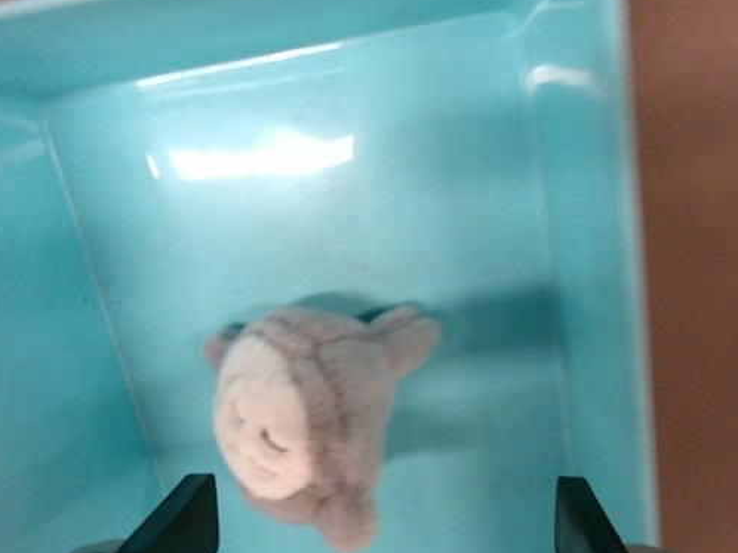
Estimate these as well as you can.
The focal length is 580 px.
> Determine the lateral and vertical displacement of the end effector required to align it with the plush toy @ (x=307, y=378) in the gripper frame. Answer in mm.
Left by 34mm, then up by 24mm.
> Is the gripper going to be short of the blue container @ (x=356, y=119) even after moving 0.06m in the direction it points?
Yes.
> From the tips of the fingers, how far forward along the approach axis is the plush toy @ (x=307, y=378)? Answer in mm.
59mm.
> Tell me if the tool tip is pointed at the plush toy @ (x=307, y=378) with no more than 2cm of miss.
No.
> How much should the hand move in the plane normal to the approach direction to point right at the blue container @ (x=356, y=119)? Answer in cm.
Left by 2.0cm, then up by 13.2cm.
